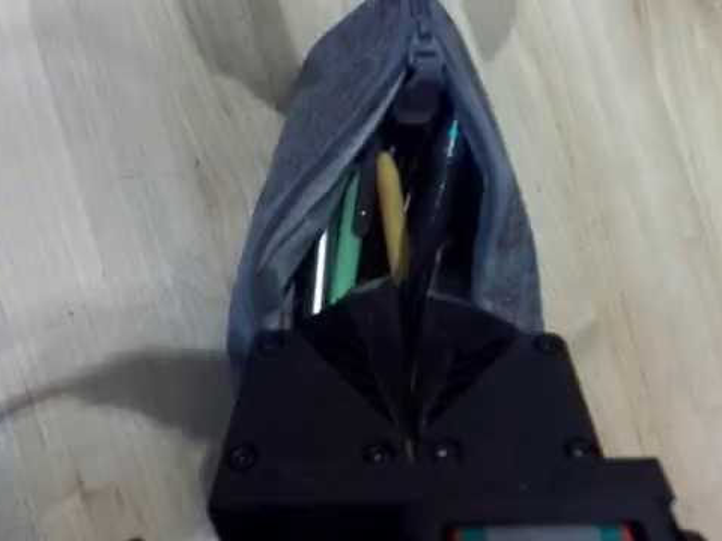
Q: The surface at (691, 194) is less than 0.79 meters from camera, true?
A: Yep
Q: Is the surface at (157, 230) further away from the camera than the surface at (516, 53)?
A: Nope
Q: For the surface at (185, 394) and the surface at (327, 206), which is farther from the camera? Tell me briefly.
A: Looks like the surface at (185, 394).
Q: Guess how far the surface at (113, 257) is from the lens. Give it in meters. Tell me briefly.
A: Somewhere near 0.241 meters.
